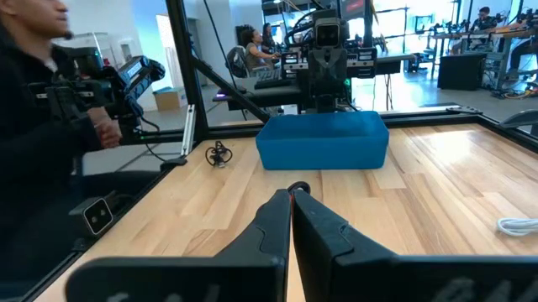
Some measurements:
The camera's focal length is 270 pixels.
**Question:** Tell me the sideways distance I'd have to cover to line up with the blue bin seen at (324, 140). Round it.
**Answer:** 9 cm to the right to line up with the blue bin seen at (324, 140).

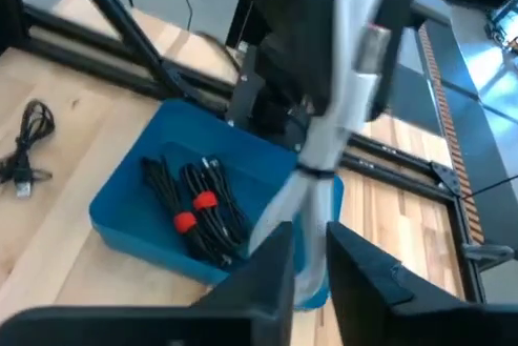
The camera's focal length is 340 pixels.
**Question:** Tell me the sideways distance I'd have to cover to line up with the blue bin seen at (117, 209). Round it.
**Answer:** 20 cm to the left to line up with the blue bin seen at (117, 209).

